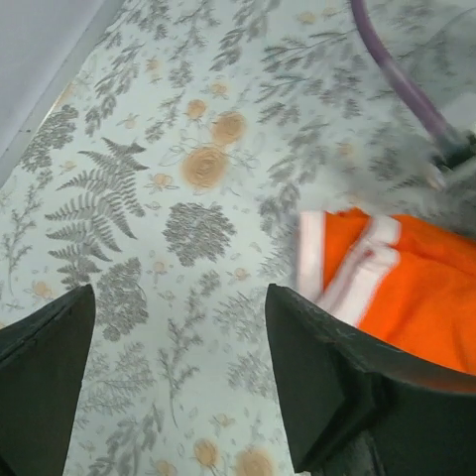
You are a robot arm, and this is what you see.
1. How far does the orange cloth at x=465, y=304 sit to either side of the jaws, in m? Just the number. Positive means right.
0.195
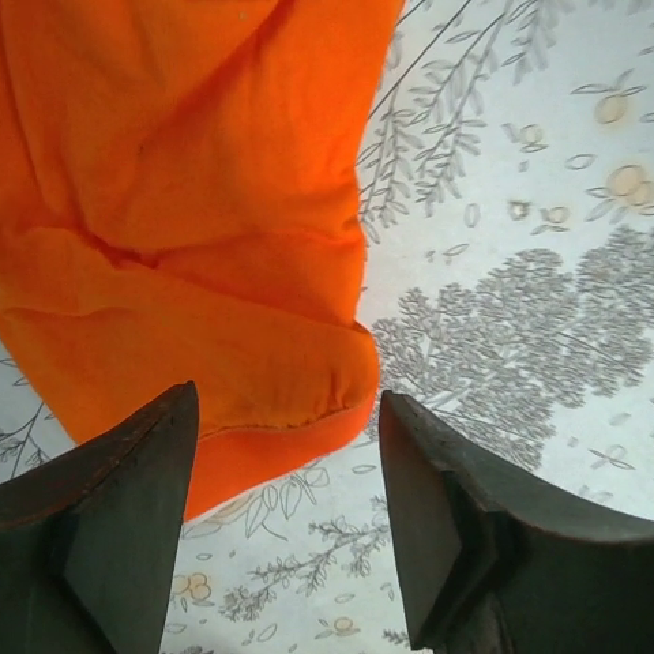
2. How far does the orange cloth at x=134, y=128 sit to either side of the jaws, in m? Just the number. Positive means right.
-0.042
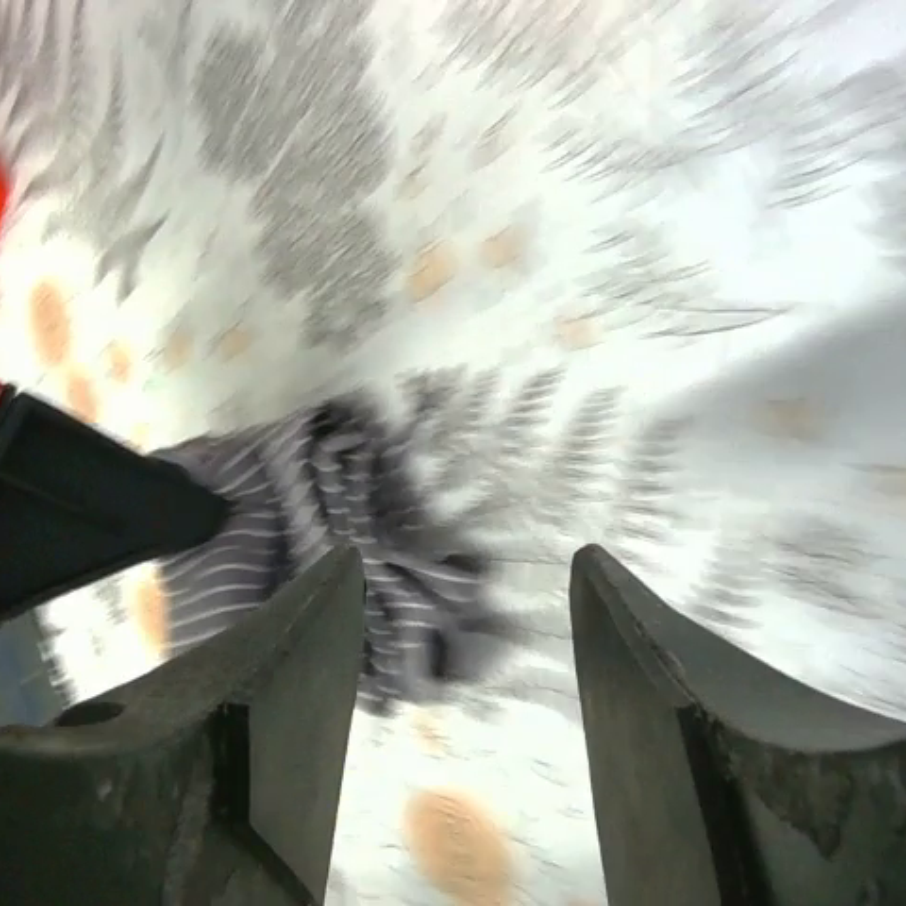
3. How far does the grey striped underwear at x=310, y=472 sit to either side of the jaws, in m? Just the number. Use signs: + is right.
-0.054
